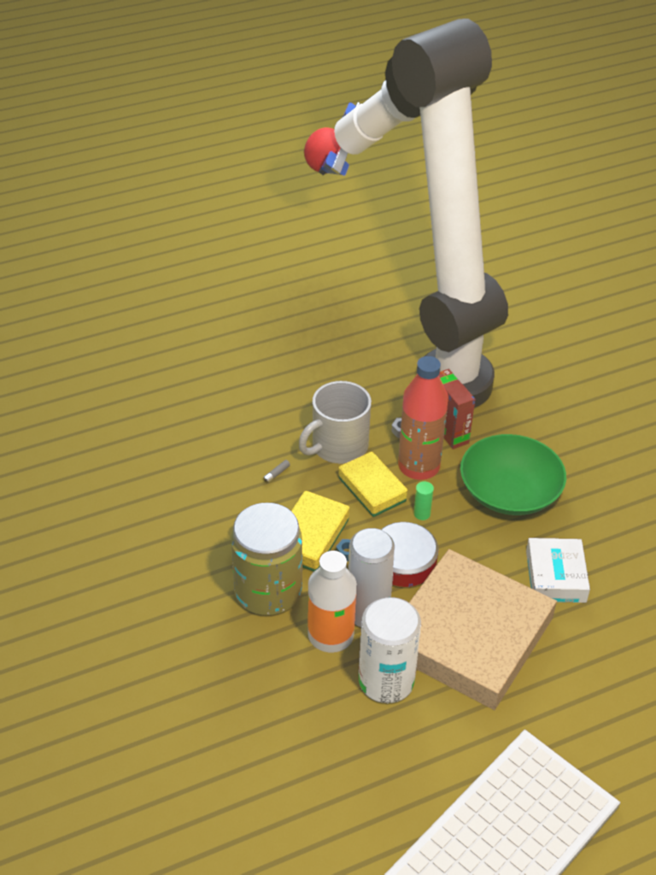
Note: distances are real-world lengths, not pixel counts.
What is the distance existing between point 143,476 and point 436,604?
0.455m

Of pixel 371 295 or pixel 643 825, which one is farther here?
pixel 371 295

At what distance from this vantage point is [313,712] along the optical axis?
4.722 ft

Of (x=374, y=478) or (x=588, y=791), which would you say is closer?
(x=588, y=791)

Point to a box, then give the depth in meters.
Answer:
[477,627], 1.483 meters

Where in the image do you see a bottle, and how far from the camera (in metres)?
(331, 604), 1.432 metres

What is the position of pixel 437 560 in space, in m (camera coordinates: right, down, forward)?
(0.142, 0.159, 1.601)

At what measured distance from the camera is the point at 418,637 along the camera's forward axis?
4.540ft

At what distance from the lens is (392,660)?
1.384 m

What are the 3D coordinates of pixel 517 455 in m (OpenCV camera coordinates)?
(0.261, 0.024, 1.714)

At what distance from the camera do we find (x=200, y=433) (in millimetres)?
1758

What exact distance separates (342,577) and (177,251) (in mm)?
830

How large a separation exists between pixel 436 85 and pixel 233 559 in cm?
62.1

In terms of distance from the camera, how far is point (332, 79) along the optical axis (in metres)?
2.463

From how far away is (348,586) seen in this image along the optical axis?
1.433 meters

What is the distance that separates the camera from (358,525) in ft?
5.387

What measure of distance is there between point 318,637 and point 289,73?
138.3cm

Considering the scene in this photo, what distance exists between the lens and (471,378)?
178.7 centimetres

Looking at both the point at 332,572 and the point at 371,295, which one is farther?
the point at 371,295
